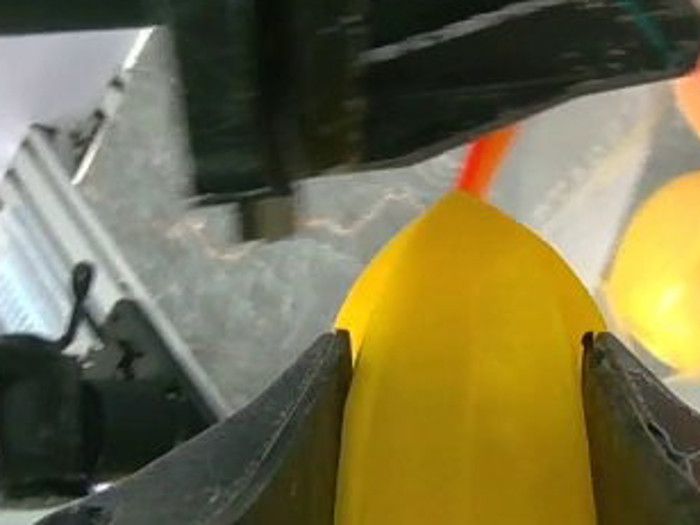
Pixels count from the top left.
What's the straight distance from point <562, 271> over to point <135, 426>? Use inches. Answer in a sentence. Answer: The segment joining point <562, 271> and point <135, 426> has a length of 17.2 inches.
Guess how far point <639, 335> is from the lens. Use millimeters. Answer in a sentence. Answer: The z-distance from the camera to point <639, 335> is 350 millimeters.
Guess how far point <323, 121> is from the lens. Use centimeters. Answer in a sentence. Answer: Relative to the camera, point <323, 121> sits at a depth of 13.6 centimeters.
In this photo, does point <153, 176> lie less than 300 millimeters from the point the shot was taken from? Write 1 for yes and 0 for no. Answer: 0
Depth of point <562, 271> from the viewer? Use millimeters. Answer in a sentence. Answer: The estimated depth of point <562, 271> from the camera is 142 millimeters.
